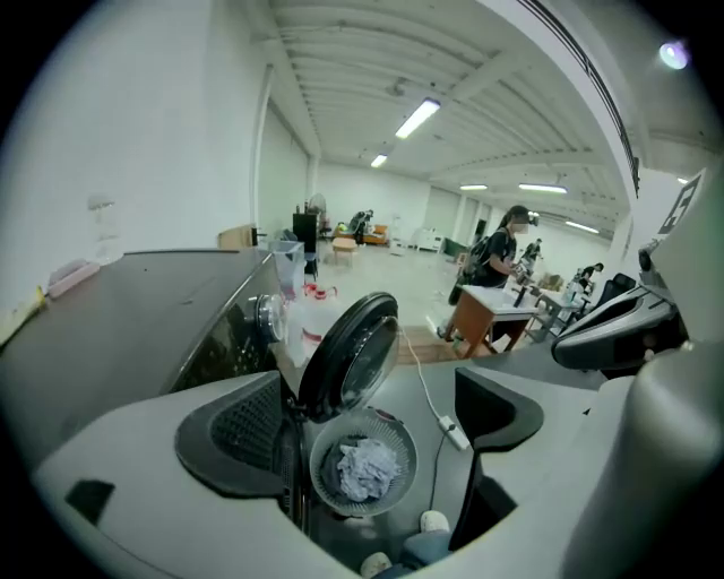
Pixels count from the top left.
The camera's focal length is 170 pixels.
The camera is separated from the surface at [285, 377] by 0.29 m.
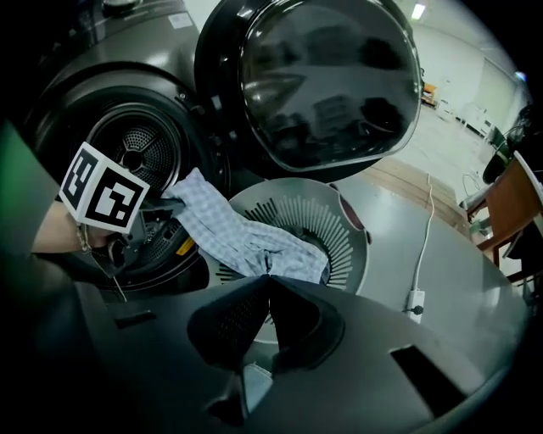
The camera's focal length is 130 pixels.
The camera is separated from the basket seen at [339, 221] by 0.28 m.
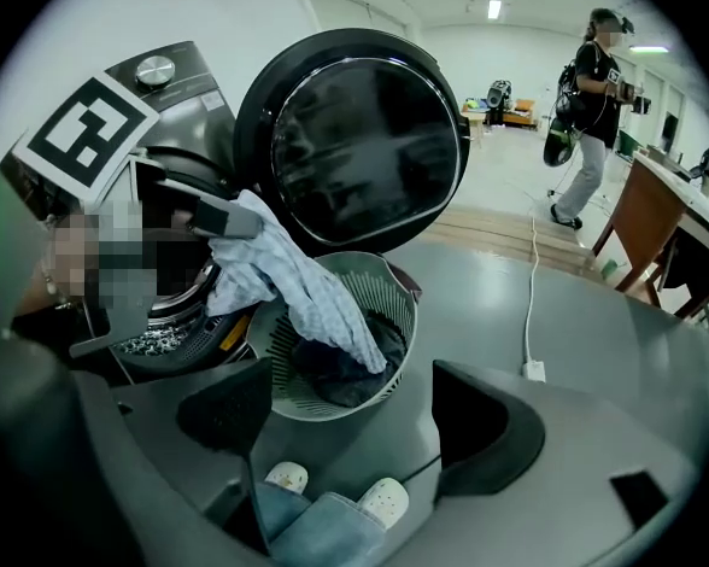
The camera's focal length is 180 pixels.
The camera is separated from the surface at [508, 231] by 0.81 m.
